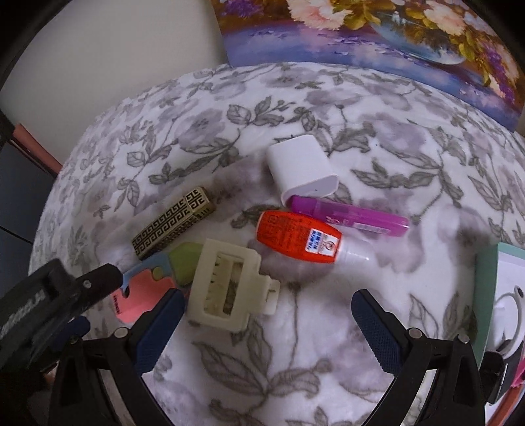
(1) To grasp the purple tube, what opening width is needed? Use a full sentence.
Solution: Width-wise, the purple tube comes in at 1.4 cm.
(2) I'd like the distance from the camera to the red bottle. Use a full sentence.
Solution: As far as I can tell, the red bottle is 11.9 cm from the camera.
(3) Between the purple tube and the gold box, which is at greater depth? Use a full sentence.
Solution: Between the purple tube and the gold box, the object deeper in the scene is the gold box.
